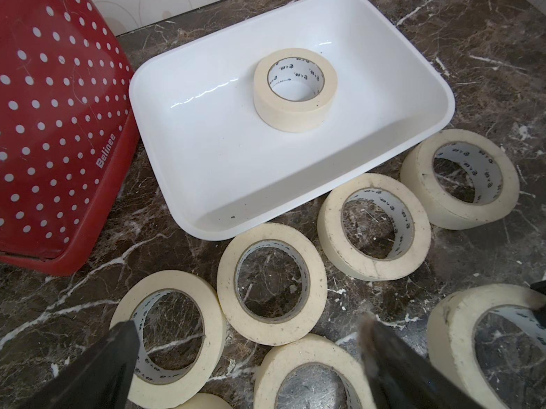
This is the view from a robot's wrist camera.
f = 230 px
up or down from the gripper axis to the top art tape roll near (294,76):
up
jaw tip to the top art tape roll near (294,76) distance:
36 centimetres
